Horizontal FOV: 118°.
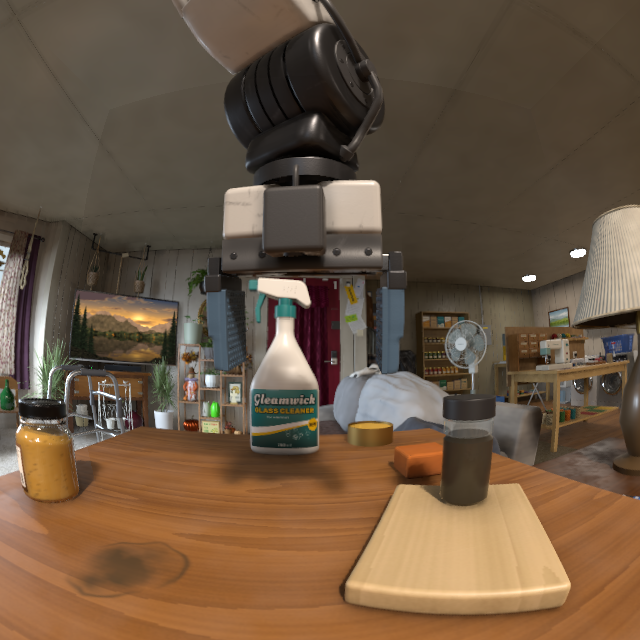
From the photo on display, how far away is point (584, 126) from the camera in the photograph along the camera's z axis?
4.381 feet

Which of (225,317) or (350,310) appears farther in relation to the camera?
(350,310)

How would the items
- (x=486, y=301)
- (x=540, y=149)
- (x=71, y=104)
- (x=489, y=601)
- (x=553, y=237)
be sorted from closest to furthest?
(x=489, y=601), (x=71, y=104), (x=540, y=149), (x=553, y=237), (x=486, y=301)

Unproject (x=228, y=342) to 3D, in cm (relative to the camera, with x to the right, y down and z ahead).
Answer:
(-5.8, 1.4, 19.2)

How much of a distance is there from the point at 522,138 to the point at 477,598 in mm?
2573

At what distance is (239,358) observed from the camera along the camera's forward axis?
0.695ft

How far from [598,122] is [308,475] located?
8.829ft

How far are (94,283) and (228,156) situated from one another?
2.387m

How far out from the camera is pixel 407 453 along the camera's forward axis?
12.85 inches

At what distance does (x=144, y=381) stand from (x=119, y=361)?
15.67 inches

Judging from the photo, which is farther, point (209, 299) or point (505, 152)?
point (505, 152)

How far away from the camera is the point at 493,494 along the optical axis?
0.206 metres

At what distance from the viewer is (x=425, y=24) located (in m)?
0.965

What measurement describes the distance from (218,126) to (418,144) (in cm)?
142.7

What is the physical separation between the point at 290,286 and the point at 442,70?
1.713 m

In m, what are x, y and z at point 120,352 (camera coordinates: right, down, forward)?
(-2.408, 0.392, 3.216)

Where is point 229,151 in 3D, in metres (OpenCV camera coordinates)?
(-0.684, -1.273, 2.049)

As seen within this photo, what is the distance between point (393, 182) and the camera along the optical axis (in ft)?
8.190

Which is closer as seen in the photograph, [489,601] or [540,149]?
[489,601]

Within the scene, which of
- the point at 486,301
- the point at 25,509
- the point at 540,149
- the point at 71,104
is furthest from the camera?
the point at 486,301

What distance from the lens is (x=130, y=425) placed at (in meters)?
3.081

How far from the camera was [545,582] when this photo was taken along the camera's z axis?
0.276 ft

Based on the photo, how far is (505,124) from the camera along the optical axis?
157.9 centimetres
